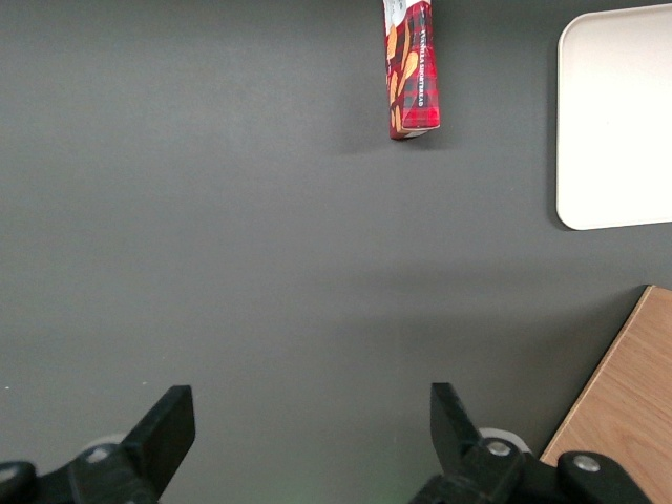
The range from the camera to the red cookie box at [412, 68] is 41.9 centimeters.
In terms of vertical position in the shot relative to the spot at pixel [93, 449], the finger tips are further up.
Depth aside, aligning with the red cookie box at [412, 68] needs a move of 8.9 centimeters to the right and 20.2 centimeters up.
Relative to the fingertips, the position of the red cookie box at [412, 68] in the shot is higher.
